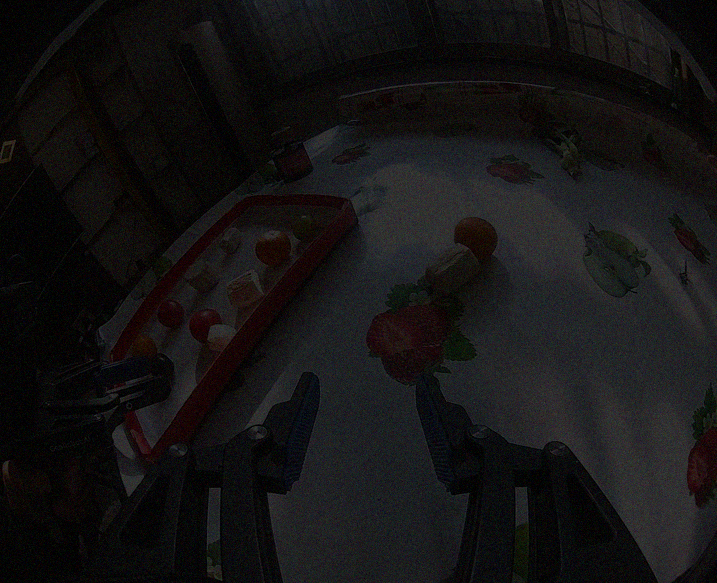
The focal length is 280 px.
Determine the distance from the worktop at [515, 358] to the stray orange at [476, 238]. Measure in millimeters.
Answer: 90
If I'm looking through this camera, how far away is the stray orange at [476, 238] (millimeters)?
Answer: 186
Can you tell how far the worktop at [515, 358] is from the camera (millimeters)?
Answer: 151
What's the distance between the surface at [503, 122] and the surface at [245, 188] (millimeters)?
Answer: 495
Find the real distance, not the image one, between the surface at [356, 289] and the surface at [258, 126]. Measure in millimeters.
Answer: 2039
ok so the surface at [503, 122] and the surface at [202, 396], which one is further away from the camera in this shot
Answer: surface at [503, 122]
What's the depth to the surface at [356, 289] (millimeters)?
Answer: 222
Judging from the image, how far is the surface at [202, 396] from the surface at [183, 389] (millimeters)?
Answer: 58
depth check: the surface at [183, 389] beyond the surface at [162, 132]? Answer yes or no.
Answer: no
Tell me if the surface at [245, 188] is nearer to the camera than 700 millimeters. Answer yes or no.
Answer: yes
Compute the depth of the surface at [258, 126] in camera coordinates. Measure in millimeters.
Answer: 1577
